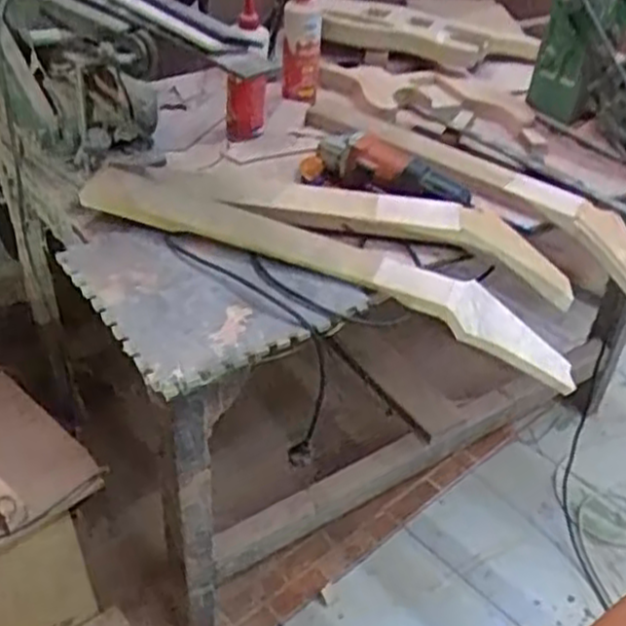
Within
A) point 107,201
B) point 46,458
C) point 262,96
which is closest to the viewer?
point 107,201

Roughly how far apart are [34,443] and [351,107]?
80.0 centimetres

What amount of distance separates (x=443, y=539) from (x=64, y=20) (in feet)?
3.80

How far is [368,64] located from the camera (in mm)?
1498

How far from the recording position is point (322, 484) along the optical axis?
1352 mm

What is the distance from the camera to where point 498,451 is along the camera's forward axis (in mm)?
1738

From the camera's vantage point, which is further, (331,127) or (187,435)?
(331,127)

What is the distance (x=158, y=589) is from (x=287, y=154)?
82.1 cm

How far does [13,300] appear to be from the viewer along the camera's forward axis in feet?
5.57

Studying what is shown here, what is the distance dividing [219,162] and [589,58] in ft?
2.11

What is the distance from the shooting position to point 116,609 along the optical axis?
134.5cm

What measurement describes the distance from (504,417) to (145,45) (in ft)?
3.53

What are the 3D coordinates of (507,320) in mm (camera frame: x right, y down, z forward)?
(244, 10, 980)

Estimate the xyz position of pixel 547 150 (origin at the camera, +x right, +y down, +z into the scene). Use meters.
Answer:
(0.396, -0.274, 1.324)

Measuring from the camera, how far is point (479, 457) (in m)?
1.70

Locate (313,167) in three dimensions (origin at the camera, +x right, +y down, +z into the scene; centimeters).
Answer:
(0.0, -22.8, 122.4)

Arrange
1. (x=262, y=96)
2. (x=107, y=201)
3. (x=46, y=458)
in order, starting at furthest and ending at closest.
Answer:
(x=262, y=96)
(x=46, y=458)
(x=107, y=201)

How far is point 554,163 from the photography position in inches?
50.68

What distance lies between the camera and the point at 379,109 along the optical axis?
4.594 ft

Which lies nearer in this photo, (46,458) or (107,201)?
(107,201)

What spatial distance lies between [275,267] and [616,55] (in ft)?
2.26

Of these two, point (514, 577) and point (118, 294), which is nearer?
point (118, 294)

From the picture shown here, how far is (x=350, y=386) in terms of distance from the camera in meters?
1.84
